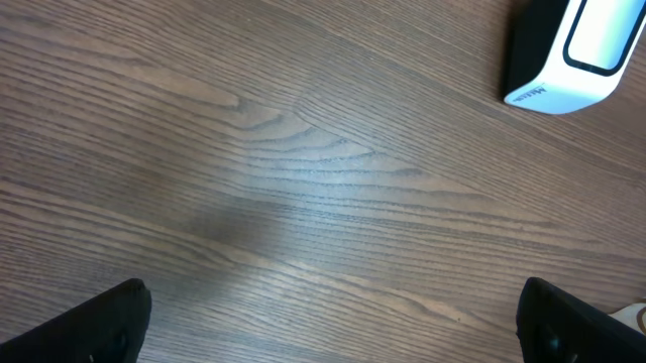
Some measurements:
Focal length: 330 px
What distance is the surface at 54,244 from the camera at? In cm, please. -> 24.5
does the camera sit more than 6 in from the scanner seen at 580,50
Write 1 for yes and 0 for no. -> 1
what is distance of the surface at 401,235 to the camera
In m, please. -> 0.320
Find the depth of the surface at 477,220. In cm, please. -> 34.3
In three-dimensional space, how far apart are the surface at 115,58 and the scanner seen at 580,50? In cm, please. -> 39.8
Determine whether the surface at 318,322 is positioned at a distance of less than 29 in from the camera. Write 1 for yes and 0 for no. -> 1
